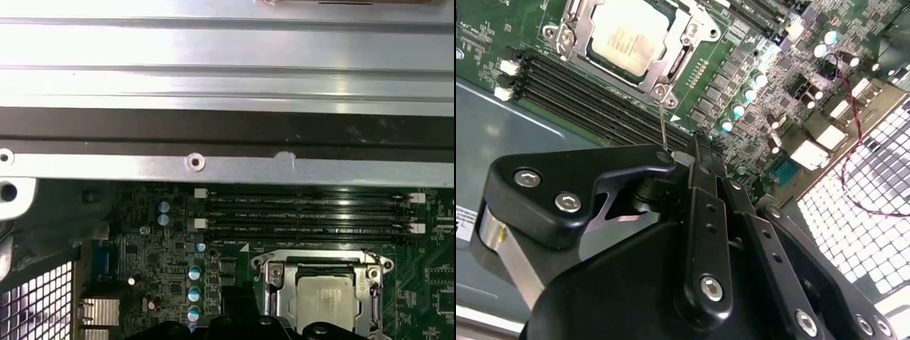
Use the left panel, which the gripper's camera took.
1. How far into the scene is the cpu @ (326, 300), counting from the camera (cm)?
21.8
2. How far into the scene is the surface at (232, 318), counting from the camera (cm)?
11.3
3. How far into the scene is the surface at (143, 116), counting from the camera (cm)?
8.0
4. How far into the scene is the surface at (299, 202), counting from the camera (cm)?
22.8
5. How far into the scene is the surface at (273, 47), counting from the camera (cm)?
26.0
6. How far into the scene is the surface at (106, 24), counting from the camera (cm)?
25.8
